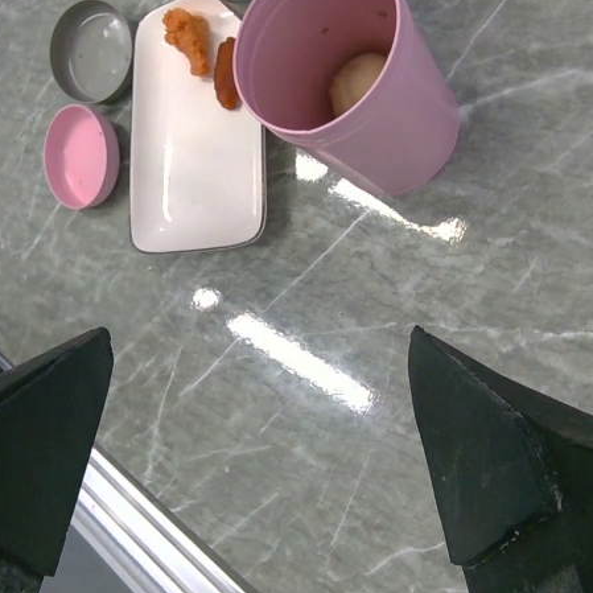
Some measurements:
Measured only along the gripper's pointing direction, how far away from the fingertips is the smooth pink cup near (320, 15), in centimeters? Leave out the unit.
27.3

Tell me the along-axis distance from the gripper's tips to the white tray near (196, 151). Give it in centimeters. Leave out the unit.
33.8

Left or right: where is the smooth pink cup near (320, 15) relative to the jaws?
right

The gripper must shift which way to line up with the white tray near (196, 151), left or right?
left

